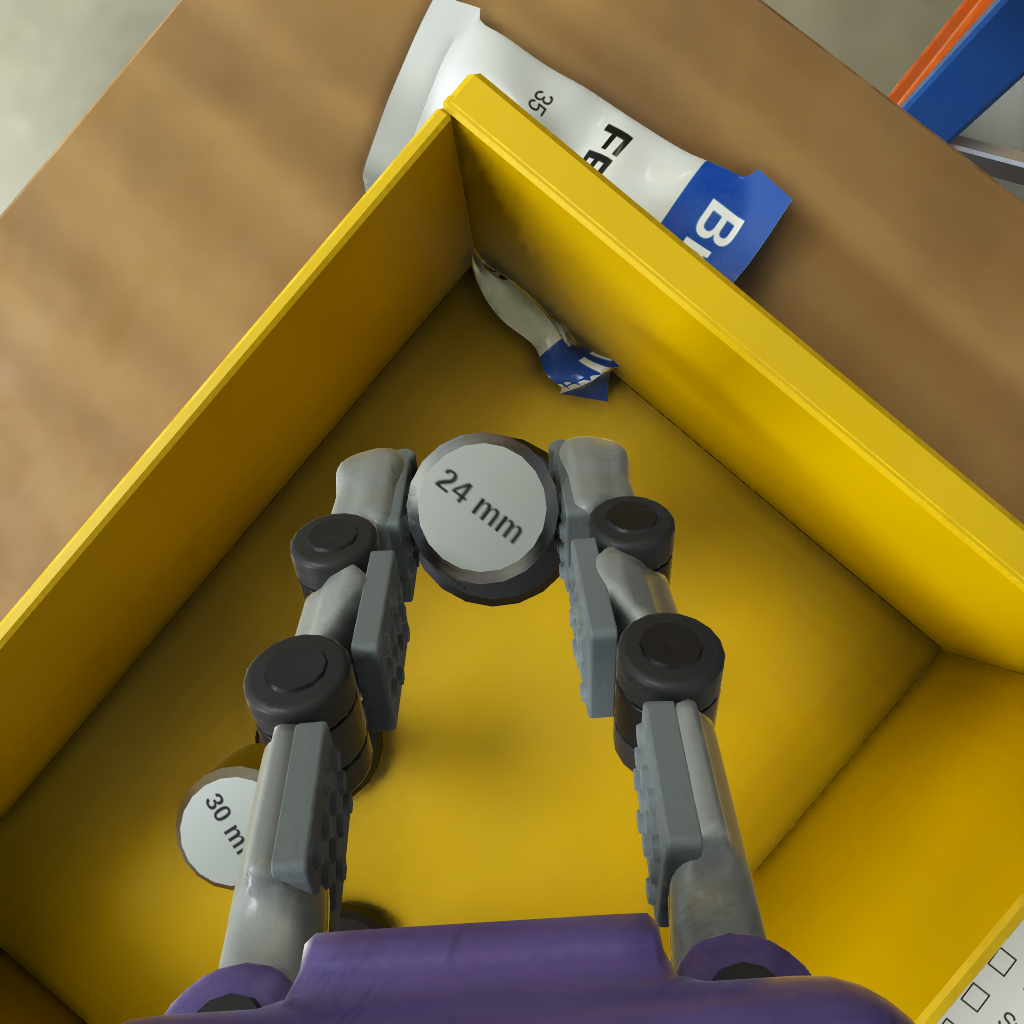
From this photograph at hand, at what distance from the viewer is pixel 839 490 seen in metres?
0.208

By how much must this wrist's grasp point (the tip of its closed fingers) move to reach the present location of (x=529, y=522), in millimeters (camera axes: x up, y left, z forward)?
(2, -7, -9)

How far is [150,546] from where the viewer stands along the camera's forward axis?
0.211 meters

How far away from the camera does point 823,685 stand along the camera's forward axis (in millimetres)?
271

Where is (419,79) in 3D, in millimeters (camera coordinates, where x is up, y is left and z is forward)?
(154, 33, 279)

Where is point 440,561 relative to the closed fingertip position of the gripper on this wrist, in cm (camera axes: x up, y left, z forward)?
(-0.5, 0.7, -0.9)

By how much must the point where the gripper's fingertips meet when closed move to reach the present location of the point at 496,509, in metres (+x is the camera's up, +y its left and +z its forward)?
(0.004, -0.002, -0.009)

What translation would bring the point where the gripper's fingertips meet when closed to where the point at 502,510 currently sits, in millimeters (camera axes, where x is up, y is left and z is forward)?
(3, -3, -9)

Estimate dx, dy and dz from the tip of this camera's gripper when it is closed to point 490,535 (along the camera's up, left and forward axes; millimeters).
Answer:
(0, -1, -9)

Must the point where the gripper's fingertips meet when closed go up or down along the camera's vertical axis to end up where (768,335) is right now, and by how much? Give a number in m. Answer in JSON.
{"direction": "up", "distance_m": 0.043}

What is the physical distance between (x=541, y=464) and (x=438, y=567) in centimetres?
2.3

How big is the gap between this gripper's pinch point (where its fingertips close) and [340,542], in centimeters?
2.7

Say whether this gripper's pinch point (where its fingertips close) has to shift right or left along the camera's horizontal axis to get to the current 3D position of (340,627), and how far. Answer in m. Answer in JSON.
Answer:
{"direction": "left", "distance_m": 0.018}

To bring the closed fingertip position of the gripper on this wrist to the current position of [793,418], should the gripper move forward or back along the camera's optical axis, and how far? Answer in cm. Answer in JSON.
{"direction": "forward", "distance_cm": 5.8}

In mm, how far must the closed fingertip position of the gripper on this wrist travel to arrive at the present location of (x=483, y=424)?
148

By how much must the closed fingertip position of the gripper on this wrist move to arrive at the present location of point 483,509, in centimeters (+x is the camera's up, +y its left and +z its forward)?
(0.4, 0.0, -0.9)

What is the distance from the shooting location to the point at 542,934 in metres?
0.060

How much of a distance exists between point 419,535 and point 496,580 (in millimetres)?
14

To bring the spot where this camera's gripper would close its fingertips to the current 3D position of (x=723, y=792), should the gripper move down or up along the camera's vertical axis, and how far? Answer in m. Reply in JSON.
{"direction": "down", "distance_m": 0.027}

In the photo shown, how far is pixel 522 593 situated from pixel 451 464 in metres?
0.082
